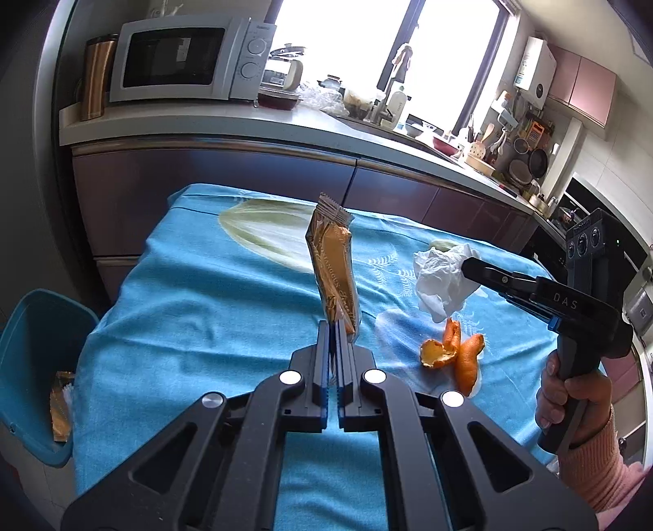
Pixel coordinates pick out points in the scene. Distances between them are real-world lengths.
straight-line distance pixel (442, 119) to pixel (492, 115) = 37.4cm.
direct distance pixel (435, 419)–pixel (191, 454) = 6.9cm.
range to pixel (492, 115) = 120.1cm.
